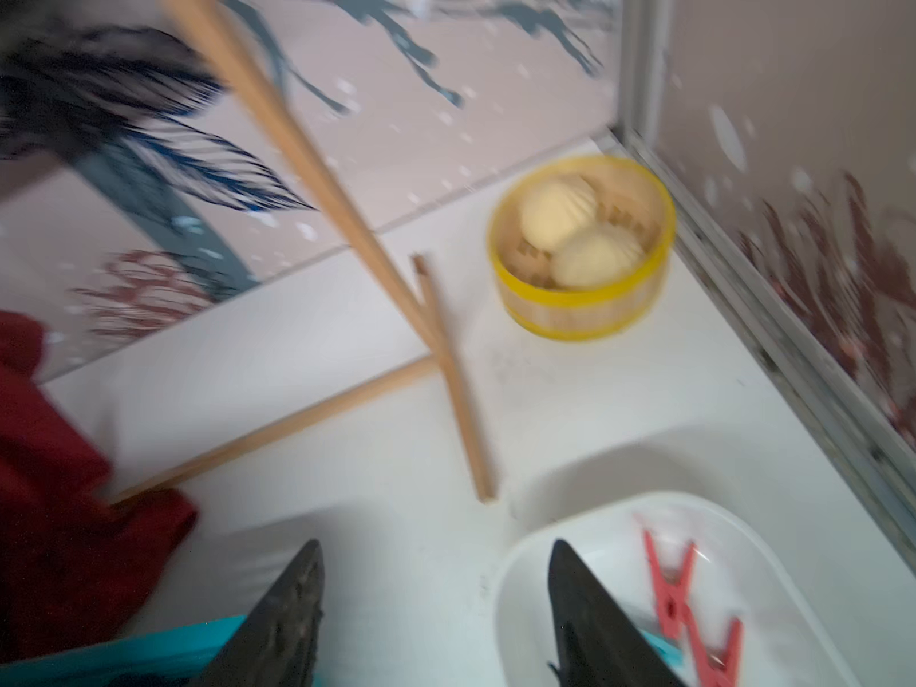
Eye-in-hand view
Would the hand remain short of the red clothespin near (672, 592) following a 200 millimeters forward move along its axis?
no
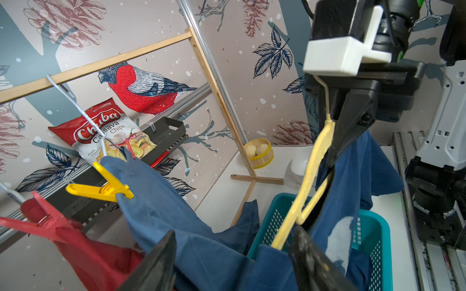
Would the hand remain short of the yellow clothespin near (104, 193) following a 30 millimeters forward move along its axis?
yes
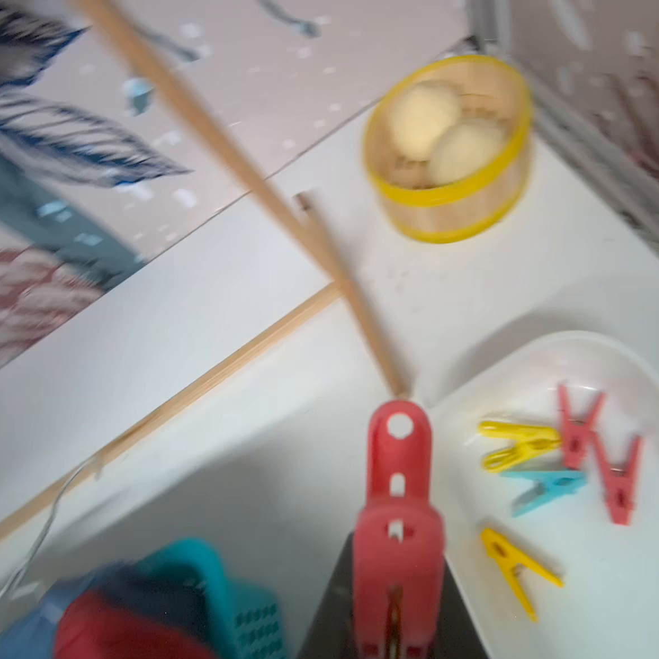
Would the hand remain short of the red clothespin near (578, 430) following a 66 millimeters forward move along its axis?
yes
